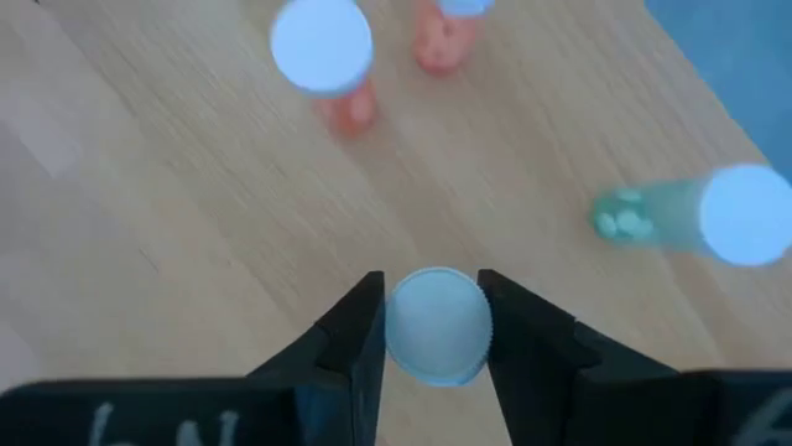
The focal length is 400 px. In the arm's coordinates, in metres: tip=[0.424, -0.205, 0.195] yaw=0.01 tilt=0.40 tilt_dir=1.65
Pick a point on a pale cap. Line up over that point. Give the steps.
Pale cap: at (436, 325)
Going straight down, the gripper lands at: (430, 290)
Offset right in the picture ≈ 0.000 m
Offset up in the picture ≈ -0.005 m
Picture right, in the arm's axes = (cos(yaw), sin(yaw)) = (cos(0.01), sin(0.01)) = (1.000, 0.010)
Picture up, in the arm's axes = (-sin(yaw), cos(yaw)) = (-0.010, 1.000)
Move = offset right × picture right + offset up × picture up = 0.000 × (1.000, 0.010) + (-0.005) × (-0.010, 1.000) = (0.000, -0.005) m
Target = tip + move = (0.424, -0.205) + (0.000, -0.005) = (0.424, -0.210) m
Distance to move = √(0.000² + (-0.005)²) = 0.005 m
Lined up to begin with (within 0.02 m)? 0.005 < 0.02, so yes
